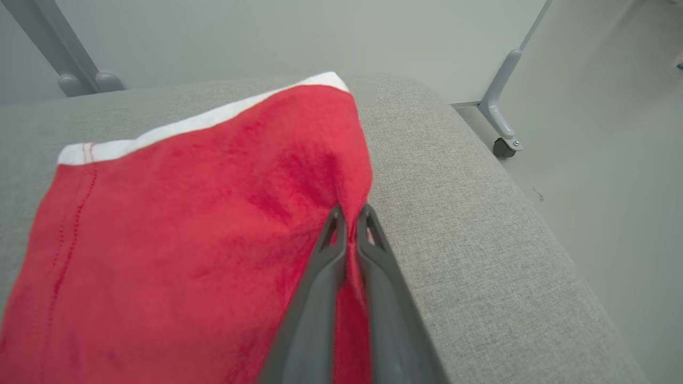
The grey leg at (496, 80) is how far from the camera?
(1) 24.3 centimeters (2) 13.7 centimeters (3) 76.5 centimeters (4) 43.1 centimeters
3
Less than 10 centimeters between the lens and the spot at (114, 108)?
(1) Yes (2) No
2
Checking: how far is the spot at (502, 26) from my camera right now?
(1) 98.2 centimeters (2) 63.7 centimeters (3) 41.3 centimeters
2
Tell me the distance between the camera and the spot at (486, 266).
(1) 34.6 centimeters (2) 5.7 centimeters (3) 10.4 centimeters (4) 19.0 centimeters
4
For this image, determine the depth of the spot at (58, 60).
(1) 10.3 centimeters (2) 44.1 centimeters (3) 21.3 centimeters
2
